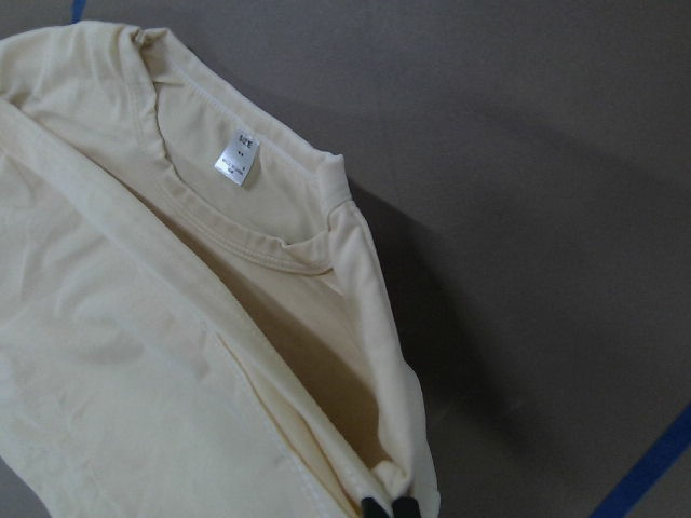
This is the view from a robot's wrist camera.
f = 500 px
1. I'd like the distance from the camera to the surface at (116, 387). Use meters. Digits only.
0.294
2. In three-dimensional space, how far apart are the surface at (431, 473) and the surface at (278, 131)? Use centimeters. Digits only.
17.9
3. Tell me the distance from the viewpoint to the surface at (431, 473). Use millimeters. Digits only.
170
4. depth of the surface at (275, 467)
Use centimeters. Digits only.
22.7
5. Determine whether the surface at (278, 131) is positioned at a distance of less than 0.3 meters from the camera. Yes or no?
Yes.
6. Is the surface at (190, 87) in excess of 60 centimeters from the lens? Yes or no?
No.
